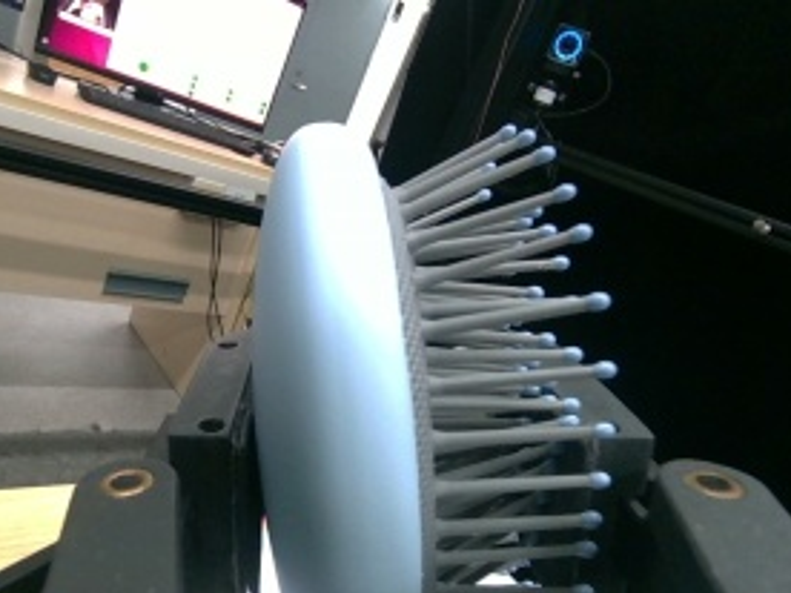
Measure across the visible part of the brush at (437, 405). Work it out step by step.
Real span ≈ 4.3 cm
Edges: (256, 405), (577, 405)
Span in the image = 577 - 256 = 321 px
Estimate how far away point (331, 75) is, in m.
4.80
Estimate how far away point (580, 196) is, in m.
1.30
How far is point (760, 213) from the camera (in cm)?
104.0
